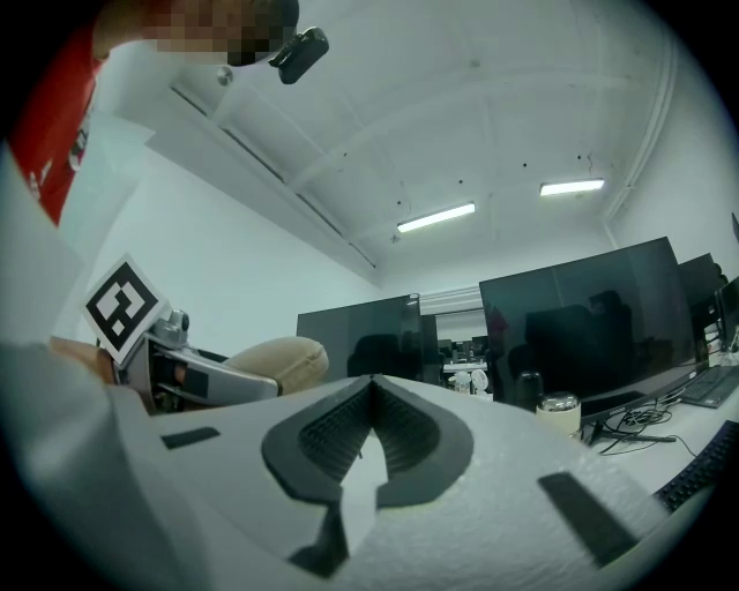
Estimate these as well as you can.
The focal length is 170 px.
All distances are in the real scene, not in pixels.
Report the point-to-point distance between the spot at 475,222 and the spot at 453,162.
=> approx. 1.31 meters
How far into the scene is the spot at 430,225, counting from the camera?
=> approx. 3.15 meters
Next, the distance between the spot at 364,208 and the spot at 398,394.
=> approx. 3.32 meters
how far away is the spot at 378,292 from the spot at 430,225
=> approx. 2.01 meters
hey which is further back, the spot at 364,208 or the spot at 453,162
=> the spot at 364,208
